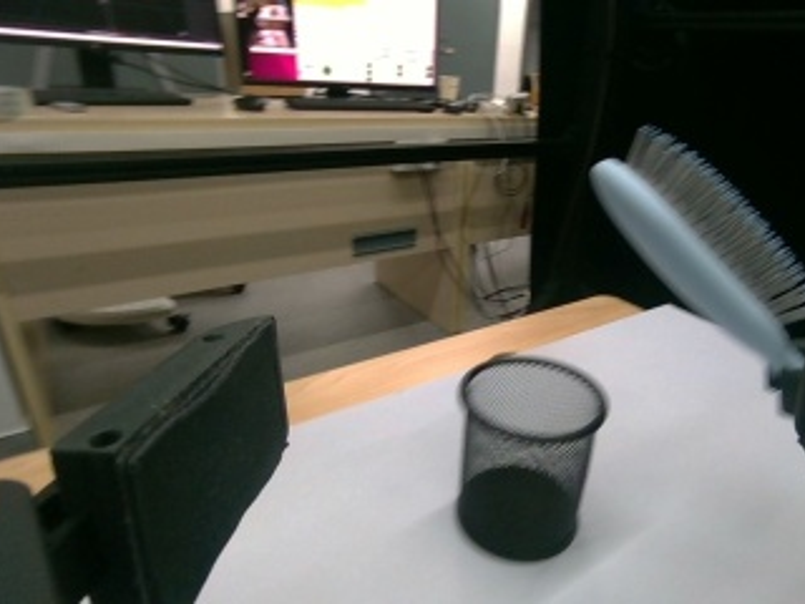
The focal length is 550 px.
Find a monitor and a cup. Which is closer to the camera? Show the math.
Monitor: at (333, 46), depth ≈ 162.6 cm
Cup: at (532, 401), depth ≈ 36.3 cm
Depths: 36.3 < 162.6
Closer to the camera: cup
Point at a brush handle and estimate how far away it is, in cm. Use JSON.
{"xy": [755, 320], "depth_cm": 23.4}
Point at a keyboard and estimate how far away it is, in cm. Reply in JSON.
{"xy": [129, 96], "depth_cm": 136.1}
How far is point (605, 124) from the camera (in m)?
1.502
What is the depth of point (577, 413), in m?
0.345
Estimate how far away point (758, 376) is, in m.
0.564
